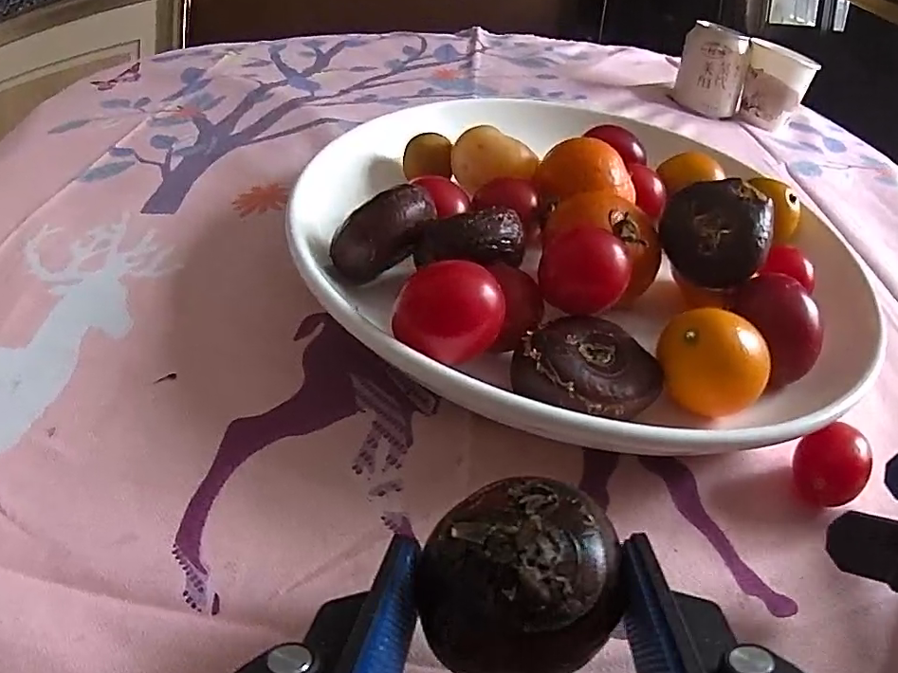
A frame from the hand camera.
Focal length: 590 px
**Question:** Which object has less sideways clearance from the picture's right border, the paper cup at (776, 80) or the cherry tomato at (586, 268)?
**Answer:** the paper cup

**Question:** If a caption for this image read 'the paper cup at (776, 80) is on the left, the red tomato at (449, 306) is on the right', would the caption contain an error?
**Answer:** yes

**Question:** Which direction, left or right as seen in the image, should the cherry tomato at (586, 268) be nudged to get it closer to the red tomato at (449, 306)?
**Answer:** left

